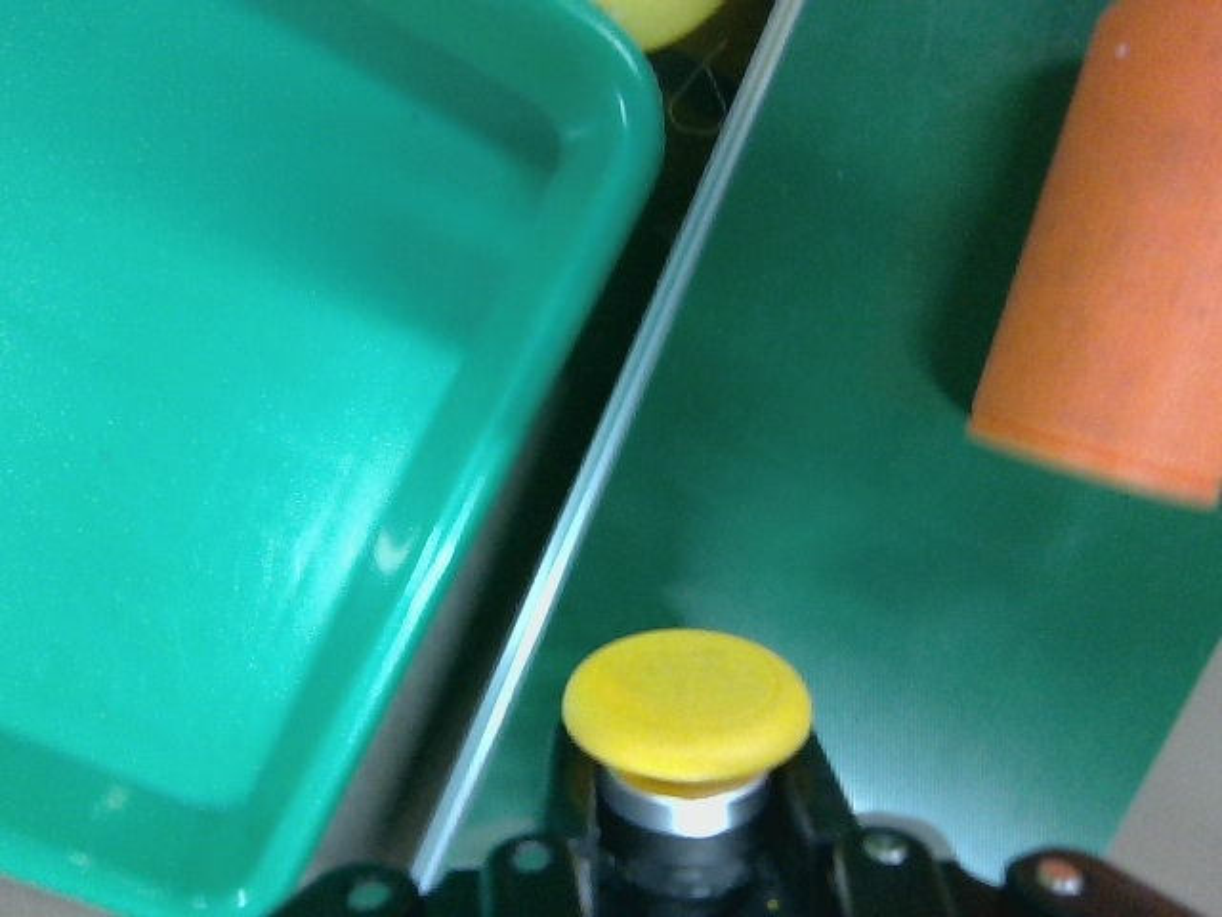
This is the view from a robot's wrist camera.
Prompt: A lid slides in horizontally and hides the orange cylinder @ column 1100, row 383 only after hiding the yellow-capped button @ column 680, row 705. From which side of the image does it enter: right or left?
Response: left

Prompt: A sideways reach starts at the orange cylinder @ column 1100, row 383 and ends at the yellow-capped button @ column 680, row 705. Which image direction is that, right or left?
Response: left

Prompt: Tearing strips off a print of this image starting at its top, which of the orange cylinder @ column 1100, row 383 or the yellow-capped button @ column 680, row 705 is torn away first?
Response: the orange cylinder

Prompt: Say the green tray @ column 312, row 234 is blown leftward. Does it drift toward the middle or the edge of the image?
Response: the edge

